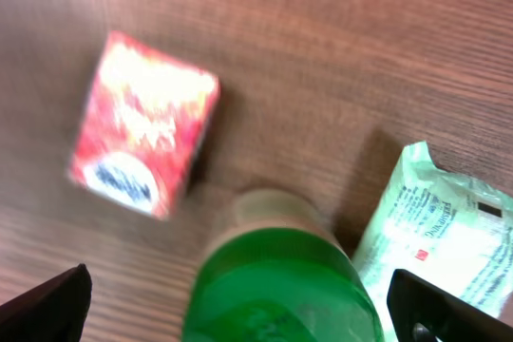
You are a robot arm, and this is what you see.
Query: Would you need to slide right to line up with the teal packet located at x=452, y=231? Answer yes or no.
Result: Yes
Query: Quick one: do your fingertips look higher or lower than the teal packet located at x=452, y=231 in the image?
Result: Lower
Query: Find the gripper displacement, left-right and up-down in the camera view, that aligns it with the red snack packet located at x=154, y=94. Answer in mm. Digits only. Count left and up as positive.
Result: 39, 44
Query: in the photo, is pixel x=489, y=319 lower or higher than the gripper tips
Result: Lower
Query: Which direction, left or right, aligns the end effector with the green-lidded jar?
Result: right
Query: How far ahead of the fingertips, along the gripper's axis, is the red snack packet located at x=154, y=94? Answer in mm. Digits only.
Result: 69
